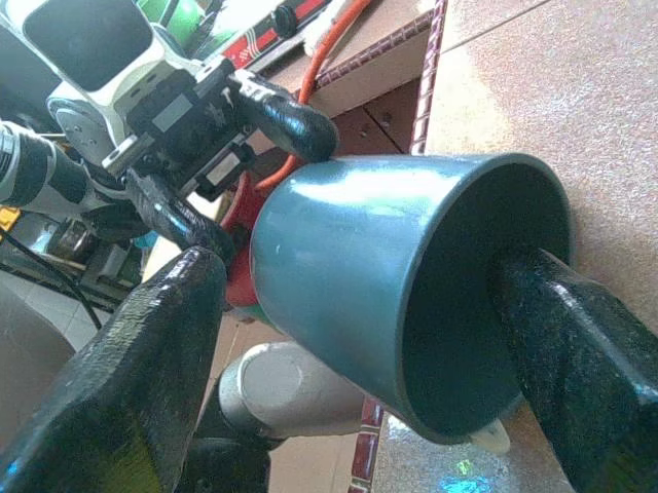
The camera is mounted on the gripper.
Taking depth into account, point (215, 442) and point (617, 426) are 37.4 cm apart.
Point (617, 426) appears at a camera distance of 5.8 cm.
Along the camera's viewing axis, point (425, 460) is 13.3 cm out.
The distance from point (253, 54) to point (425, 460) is 72.3 cm.
